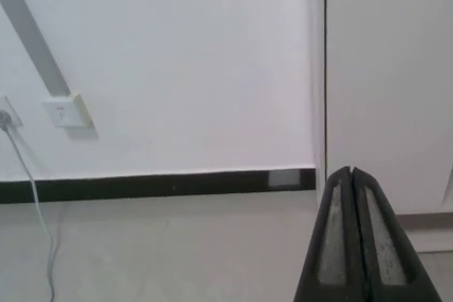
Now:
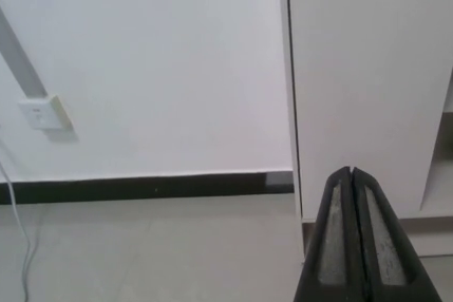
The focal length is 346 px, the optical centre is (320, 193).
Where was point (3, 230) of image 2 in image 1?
[25, 228]
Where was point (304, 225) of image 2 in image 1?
hidden
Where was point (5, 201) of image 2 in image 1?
[28, 199]
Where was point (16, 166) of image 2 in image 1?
[37, 164]
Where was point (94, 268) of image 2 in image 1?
[117, 265]
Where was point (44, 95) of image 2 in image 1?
[68, 93]
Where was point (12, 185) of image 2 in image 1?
[34, 183]
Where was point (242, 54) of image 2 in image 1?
[264, 52]
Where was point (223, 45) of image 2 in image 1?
[246, 43]
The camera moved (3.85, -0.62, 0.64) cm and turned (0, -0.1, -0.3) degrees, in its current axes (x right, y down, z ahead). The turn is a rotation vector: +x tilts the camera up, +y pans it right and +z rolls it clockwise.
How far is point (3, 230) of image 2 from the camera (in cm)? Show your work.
In image 1: (25, 228)
Lens distortion: small
Without the rotation = (25, 228) rotated by (0, 0.1, 0.3) degrees = (26, 226)
Shift in x = 26 - 3 = 23 px
Pixels from centre = 26 - 320 = -294 px
Depth = (focal length * move right - pixels from centre * move ahead) / shift = (346 * 3.85 - (-294) * 0.64) / 23 = (1332.1 - (-188.16)) / 23 = 1520.26 / 23 = 66.1 cm
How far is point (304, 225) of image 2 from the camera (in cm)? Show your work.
In image 1: hidden, so can't triangulate
Depth by eye: about 58.2 cm
